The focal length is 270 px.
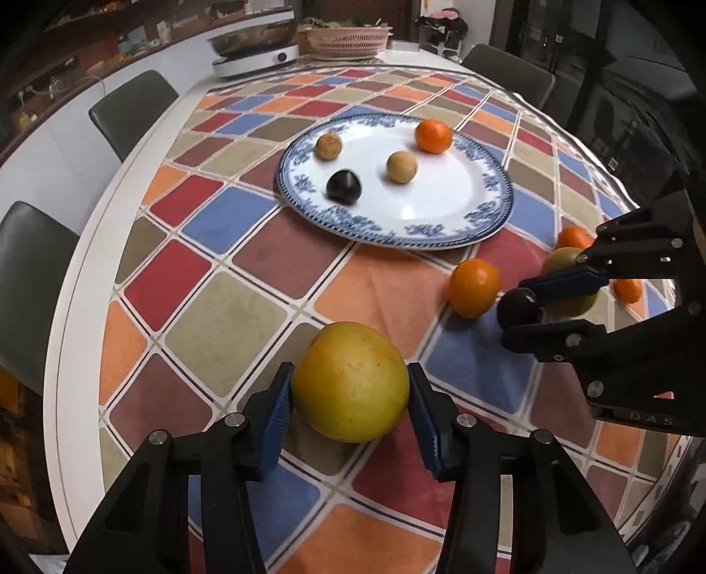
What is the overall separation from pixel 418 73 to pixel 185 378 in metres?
0.708

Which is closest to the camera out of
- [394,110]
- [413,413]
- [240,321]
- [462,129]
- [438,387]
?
[413,413]

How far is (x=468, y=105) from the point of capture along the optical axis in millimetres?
352

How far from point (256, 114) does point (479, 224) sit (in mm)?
360

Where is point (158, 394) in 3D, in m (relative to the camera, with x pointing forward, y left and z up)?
(0.137, 0.125, -0.061)

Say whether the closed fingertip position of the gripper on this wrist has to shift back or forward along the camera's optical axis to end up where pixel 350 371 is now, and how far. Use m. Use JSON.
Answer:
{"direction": "back", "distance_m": 0.039}

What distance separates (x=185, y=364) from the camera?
5.83 inches

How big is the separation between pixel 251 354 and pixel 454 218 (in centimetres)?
17.5

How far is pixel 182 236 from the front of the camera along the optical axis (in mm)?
202

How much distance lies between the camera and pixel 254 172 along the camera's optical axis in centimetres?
24.1

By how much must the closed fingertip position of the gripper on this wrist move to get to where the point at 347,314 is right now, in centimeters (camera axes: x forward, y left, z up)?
(3.4, 0.1, 2.6)

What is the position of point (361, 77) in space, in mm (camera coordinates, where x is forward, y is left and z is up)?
(416, -23, 454)

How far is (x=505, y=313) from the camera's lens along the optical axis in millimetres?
132

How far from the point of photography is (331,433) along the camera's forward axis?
9.5cm

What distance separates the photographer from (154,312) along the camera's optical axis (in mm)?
166

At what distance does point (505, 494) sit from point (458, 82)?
0.725 meters

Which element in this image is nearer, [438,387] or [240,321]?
[438,387]

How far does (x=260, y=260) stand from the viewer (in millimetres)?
186

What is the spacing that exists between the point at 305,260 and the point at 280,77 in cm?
55.4

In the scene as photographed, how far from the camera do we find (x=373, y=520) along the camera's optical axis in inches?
4.17

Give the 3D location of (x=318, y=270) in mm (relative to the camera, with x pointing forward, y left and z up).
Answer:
(180, 21, 20)

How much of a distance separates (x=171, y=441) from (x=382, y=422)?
0.074 meters

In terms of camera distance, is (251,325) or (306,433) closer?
(306,433)

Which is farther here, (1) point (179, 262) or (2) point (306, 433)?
(1) point (179, 262)

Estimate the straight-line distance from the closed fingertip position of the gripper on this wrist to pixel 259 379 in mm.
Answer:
55

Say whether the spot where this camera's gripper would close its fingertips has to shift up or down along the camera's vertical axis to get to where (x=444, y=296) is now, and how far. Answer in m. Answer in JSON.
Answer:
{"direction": "up", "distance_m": 0.038}

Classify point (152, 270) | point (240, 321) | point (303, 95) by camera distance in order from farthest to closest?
point (303, 95)
point (152, 270)
point (240, 321)
